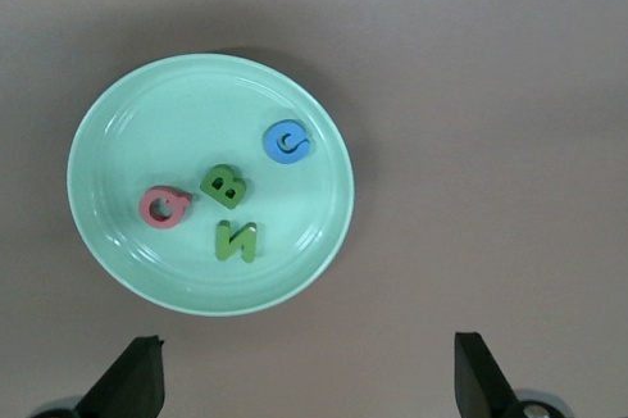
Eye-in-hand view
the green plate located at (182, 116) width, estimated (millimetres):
196
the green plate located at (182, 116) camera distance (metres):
0.351
